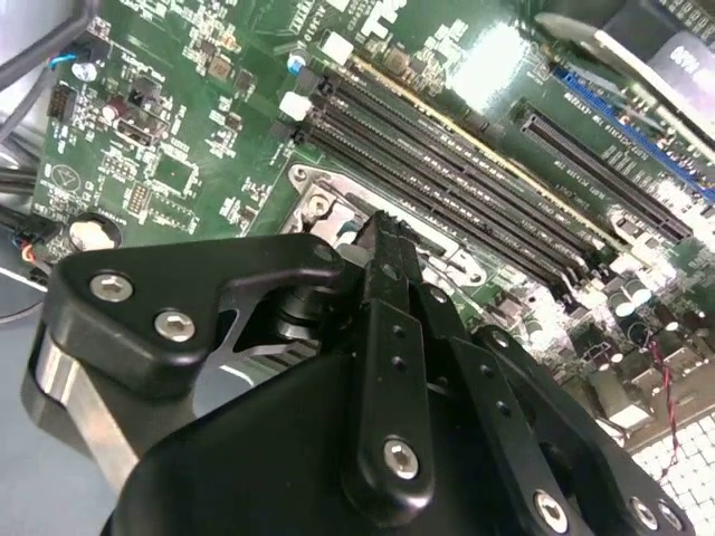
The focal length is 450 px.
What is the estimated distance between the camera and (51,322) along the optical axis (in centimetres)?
6.8

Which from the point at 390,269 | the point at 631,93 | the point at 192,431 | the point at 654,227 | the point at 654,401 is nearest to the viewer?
the point at 192,431

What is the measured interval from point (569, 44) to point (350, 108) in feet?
0.246

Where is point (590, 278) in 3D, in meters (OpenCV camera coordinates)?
(0.103, 0.005, 0.192)

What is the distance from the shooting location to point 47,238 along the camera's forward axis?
19.7 cm

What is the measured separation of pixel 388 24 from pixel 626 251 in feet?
0.403

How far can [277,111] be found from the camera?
16.9cm

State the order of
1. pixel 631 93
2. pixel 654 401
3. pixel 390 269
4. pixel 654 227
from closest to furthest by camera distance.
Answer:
pixel 631 93
pixel 390 269
pixel 654 227
pixel 654 401

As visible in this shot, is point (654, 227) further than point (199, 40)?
Yes

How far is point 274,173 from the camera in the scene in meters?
0.184

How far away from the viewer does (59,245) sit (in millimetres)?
211

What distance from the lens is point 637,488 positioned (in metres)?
0.082

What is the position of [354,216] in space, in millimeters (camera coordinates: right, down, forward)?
(0, -21, 187)

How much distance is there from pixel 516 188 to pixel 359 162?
6.5 centimetres

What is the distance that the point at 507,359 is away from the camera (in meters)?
0.109

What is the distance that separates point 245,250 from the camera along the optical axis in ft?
0.313

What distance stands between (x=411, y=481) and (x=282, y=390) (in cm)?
2.5

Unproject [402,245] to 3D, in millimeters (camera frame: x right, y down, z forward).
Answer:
(16, -7, 146)

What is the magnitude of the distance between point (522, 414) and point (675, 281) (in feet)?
0.556

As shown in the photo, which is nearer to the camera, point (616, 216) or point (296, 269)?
point (296, 269)

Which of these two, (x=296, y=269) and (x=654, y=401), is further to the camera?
(x=654, y=401)

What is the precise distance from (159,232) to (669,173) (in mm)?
219

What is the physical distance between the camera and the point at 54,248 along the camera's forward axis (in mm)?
212
